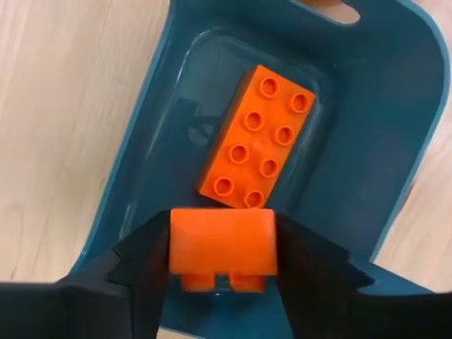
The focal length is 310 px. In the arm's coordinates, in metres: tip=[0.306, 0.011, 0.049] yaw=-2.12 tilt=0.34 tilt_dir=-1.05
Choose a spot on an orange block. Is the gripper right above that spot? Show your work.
Orange block: at (224, 247)
Where the gripper would land: (222, 225)
Offset right in the picture ~ -0.004 m
Offset up in the picture ~ -0.003 m
Picture right, in the arm's axes = (cos(yaw), sin(yaw)) = (cos(-2.12), sin(-2.12)) = (-0.522, -0.853)
Picture up, in the arm's axes = (-sin(yaw), cos(yaw)) = (0.853, -0.522)
Move = offset right * picture right + offset up * picture up = -0.004 * (-0.522, -0.853) + (-0.003) * (0.853, -0.522) = (0.000, 0.005) m
Target = tip + move = (0.306, 0.011) + (0.000, 0.005) = (0.306, 0.016) m
Length of the move = sqrt(0.000**2 + 0.005**2) = 0.005 m
Lined up (within 0.02 m)? 0.005 < 0.02, so yes
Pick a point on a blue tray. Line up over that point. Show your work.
Blue tray: at (417, 141)
Where the gripper would land: (222, 225)
Offset right in the picture ~ 0.073 m
Offset up in the picture ~ 0.030 m
Picture right, in the arm's axes = (cos(yaw), sin(yaw)) = (cos(-2.12), sin(-2.12)) = (-0.522, -0.853)
Picture up, in the arm's axes = (-sin(yaw), cos(yaw)) = (0.853, -0.522)
Move = offset right * picture right + offset up * picture up = 0.073 * (-0.522, -0.853) + 0.030 * (0.853, -0.522) = (-0.013, -0.078) m
Target = tip + move = (0.306, 0.011) + (-0.013, -0.078) = (0.293, -0.067) m
Length of the move = sqrt((-0.013)**2 + (-0.078)**2) = 0.079 m
Lined up to begin with (within 0.02 m)? 0.079 >= 0.02, so no
